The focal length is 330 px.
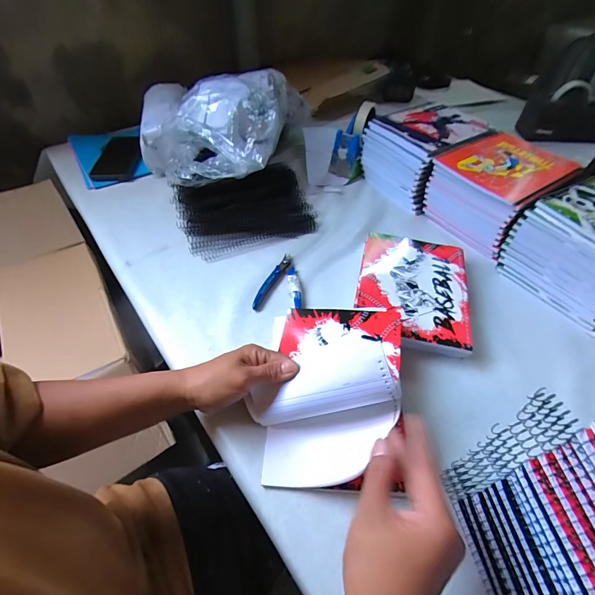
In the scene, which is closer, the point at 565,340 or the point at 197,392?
the point at 197,392

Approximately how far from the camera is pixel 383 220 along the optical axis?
0.642 metres

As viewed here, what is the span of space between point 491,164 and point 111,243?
2.089ft

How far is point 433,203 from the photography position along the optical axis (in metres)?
0.608

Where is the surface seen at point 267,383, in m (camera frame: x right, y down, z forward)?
(-0.031, 0.089, 0.344)

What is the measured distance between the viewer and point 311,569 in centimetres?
29.6

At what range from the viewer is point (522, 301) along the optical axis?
20.38 inches

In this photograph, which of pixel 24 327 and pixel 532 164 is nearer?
pixel 532 164

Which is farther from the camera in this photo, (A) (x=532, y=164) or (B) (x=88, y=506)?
(A) (x=532, y=164)

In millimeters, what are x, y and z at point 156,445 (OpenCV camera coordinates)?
(-236, 247, 560)

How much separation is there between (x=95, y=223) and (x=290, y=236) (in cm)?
34.8

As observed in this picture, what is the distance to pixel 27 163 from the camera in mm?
806

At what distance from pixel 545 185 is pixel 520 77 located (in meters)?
1.808

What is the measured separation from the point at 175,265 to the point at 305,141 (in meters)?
0.433

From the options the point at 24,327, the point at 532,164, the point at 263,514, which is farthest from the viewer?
the point at 24,327

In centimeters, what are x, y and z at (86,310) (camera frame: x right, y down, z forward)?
(-46.4, 2.8, 73.7)

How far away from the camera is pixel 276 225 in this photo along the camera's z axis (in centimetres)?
59.2

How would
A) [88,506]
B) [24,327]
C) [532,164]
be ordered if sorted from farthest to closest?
[24,327]
[532,164]
[88,506]

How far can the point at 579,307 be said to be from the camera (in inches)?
18.46

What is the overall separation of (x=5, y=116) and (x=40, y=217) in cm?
27.9

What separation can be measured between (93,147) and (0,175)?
0.291 metres

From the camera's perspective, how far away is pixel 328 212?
2.083ft

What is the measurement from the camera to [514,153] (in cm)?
56.5
